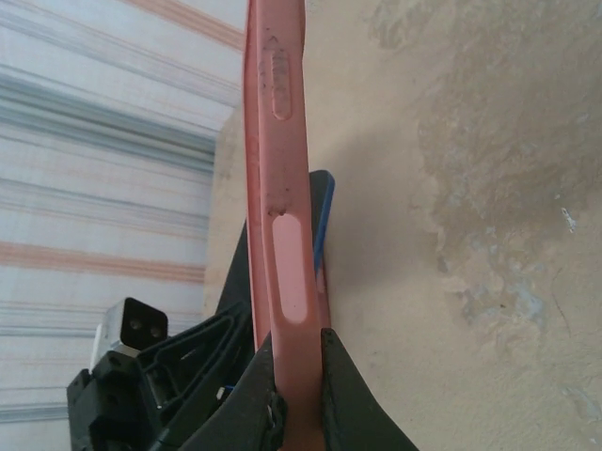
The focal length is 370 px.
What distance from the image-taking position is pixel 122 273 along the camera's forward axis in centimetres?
64.1

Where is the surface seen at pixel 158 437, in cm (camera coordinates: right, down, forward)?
(-7.0, 10.6, 18.2)

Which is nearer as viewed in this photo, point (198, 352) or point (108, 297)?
point (198, 352)

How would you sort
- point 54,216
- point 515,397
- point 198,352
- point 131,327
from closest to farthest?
point 515,397, point 198,352, point 131,327, point 54,216

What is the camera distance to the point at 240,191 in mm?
561

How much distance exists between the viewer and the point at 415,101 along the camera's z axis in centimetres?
26.6

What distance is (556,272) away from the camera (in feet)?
0.547

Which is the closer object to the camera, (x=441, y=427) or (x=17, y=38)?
(x=441, y=427)

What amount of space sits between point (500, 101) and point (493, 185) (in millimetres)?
49

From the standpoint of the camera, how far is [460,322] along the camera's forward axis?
204 mm

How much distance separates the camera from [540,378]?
165mm

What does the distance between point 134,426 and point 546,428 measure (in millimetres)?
195

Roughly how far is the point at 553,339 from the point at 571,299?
0.065ft

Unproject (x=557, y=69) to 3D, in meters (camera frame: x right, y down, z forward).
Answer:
(0.128, -0.076, 0.182)

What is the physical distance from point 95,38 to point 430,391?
599mm

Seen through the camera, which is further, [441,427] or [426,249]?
[426,249]

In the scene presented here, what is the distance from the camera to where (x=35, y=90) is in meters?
0.617

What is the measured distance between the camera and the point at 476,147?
215 mm

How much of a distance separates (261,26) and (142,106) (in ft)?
2.172

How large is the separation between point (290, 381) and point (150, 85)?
0.648m

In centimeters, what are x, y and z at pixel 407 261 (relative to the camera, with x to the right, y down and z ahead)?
(7.2, 2.6, 24.6)

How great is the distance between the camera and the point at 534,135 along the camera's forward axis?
0.186m

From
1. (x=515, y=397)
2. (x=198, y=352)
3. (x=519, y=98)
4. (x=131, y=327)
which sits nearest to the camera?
(x=515, y=397)
